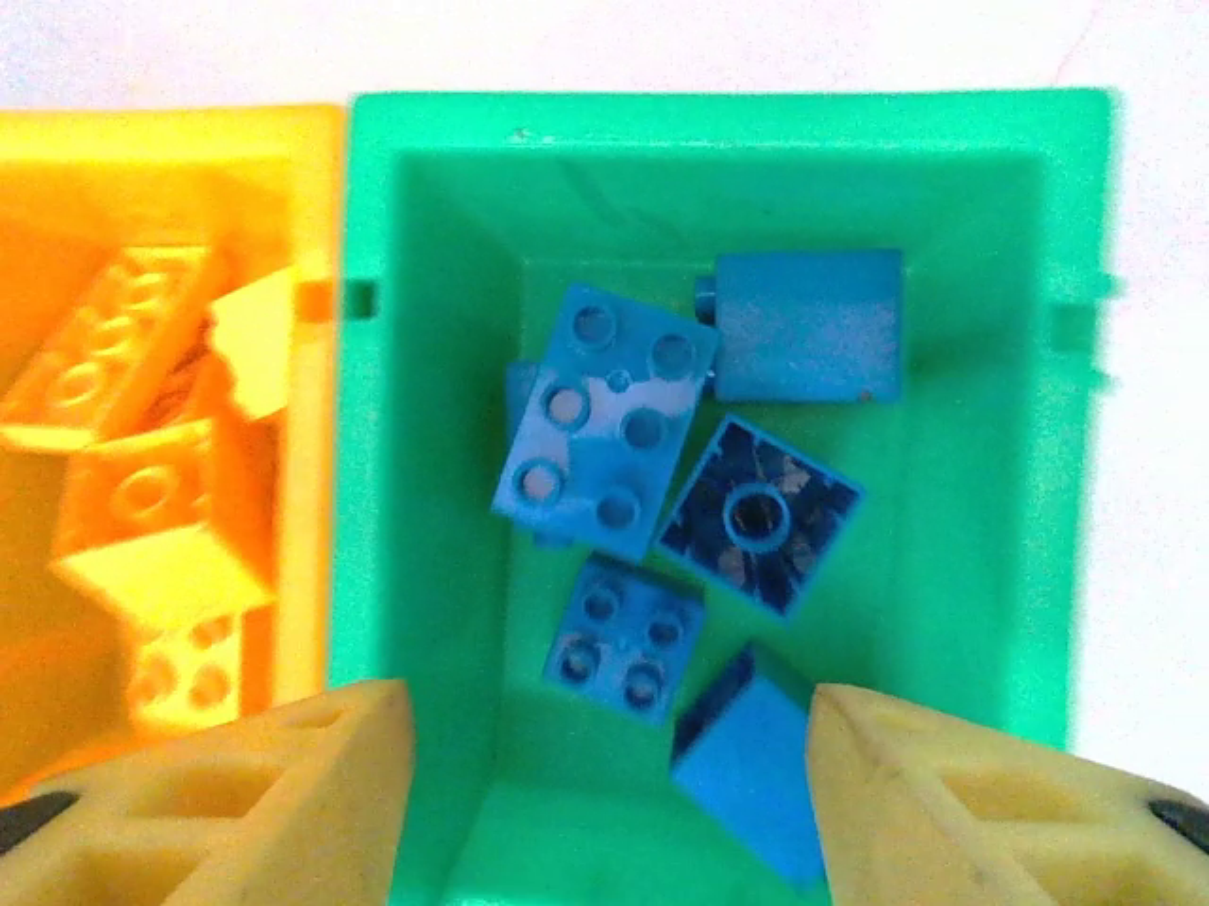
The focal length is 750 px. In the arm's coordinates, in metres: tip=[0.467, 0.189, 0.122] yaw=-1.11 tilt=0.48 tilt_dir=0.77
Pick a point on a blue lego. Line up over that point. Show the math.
Blue lego: at (758, 518)
Where the gripper would land: (664, 592)
Offset right in the picture ≈ 0.021 m
Offset up in the picture ≈ 0.020 m
Picture right, in the arm's axes = (cos(yaw), sin(yaw)) = (cos(-1.11), sin(-1.11)) = (0.445, -0.896)
Picture up, in the arm's axes = (-sin(yaw), cos(yaw)) = (0.896, 0.445)
Move = offset right · picture right + offset up · picture up = 0.021 · (0.445, -0.896) + 0.020 · (0.896, 0.445) = (0.027, -0.010) m
Goal = tip + move = (0.467, 0.189) + (0.027, -0.010) = (0.494, 0.179) m
Length of the move = √(0.027² + (-0.010)²) = 0.029 m
Lined up before moving (within 0.02 m)? 0.029 ≥ 0.02, so no
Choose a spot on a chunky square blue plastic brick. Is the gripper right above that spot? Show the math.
Chunky square blue plastic brick: at (611, 406)
Where the gripper would land: (664, 592)
Offset right in the picture ≈ -0.008 m
Offset up in the picture ≈ 0.042 m
Picture right, in the arm's axes = (cos(yaw), sin(yaw)) = (cos(-1.11), sin(-1.11)) = (0.445, -0.896)
Picture up, in the arm's axes = (-sin(yaw), cos(yaw)) = (0.896, 0.445)
Move = offset right · picture right + offset up · picture up = -0.008 · (0.445, -0.896) + 0.042 · (0.896, 0.445) = (0.034, 0.026) m
Goal = tip + move = (0.467, 0.189) + (0.034, 0.026) = (0.501, 0.215) m
Length of the move = √(0.034² + 0.026²) = 0.043 m
Lined up (within 0.02 m)? 0.043 ≥ 0.02, so no
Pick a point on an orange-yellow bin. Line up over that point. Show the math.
Orange-yellow bin: at (240, 184)
Where the gripper would land: (664, 592)
Offset right in the picture ≈ -0.079 m
Offset up in the picture ≈ 0.085 m
Picture right, in the arm's axes = (cos(yaw), sin(yaw)) = (cos(-1.11), sin(-1.11)) = (0.445, -0.896)
Picture up, in the arm's axes = (-sin(yaw), cos(yaw)) = (0.896, 0.445)
Move = offset right · picture right + offset up · picture up = -0.079 · (0.445, -0.896) + 0.085 · (0.896, 0.445) = (0.041, 0.109) m
Goal = tip + move = (0.467, 0.189) + (0.041, 0.109) = (0.508, 0.298) m
Length of the move = √(0.041² + 0.109²) = 0.116 m
Lined up before moving (within 0.02 m)? 0.116 ≥ 0.02, so no
